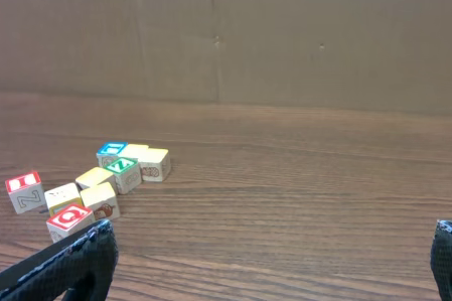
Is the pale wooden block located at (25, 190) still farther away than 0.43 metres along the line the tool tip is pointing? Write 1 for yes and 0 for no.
0
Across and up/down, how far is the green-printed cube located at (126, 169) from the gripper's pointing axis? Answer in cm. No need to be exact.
18 centimetres left, 15 centimetres down
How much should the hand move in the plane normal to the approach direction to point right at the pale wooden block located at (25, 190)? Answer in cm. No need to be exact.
27 centimetres left, 15 centimetres down
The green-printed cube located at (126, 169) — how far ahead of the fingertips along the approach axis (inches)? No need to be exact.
10 inches
